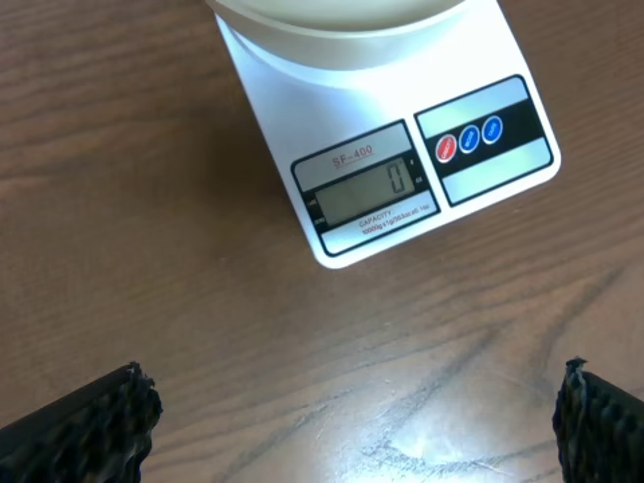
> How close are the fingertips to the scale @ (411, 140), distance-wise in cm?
~17.0cm
